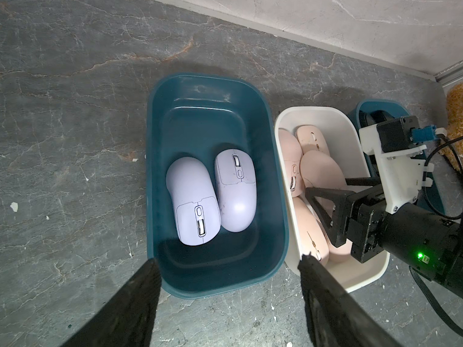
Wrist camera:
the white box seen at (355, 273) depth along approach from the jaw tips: 13 cm
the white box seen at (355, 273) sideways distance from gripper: Right by 18 cm
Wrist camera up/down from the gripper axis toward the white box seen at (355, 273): Down
